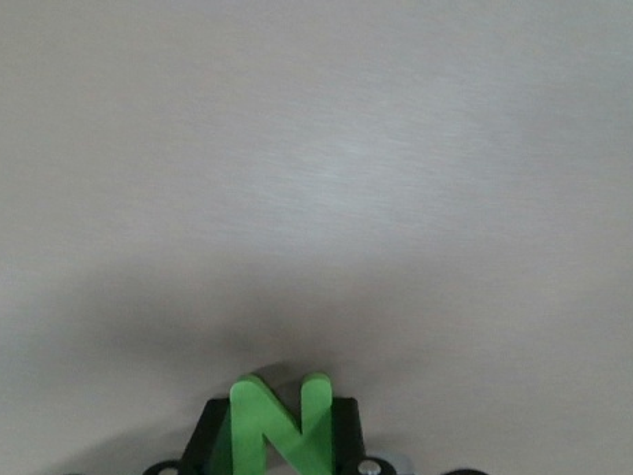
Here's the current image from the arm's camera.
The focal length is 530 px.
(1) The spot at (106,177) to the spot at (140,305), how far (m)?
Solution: 0.045 m
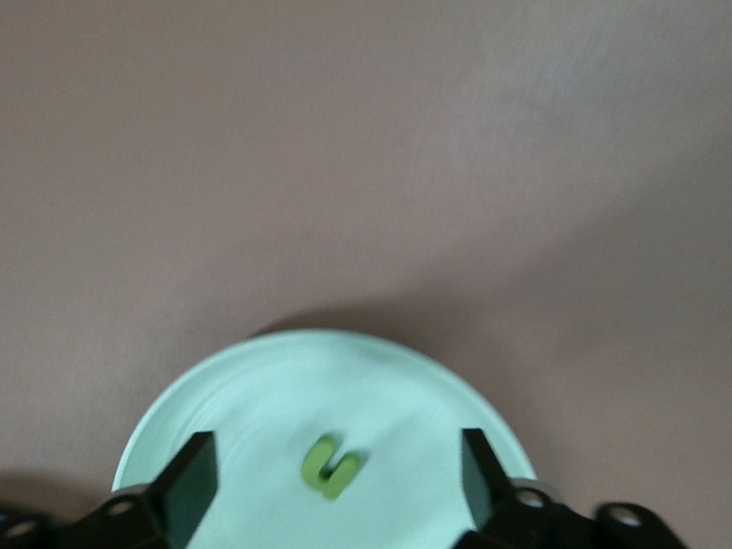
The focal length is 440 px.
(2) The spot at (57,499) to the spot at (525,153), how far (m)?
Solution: 0.310 m
